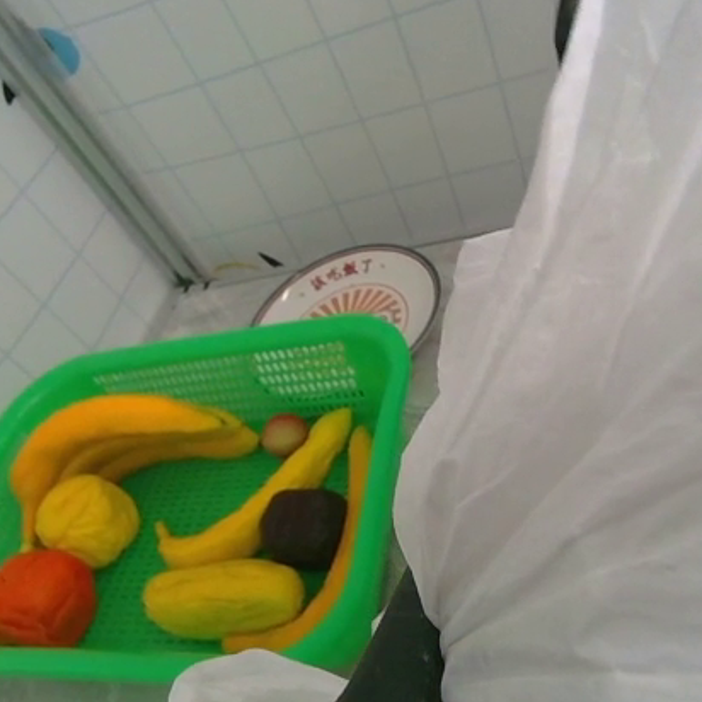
In image terms, the vertical direction the green basket at (x=312, y=367) must move to reach the dark purple fruit at (x=300, y=525) is down.
On the horizontal axis of the image, the gripper is positioned relative to the green basket at (x=312, y=367) on the right.
In the image, the sideways direction toward the dark purple fruit at (x=300, y=525) for the gripper is left.
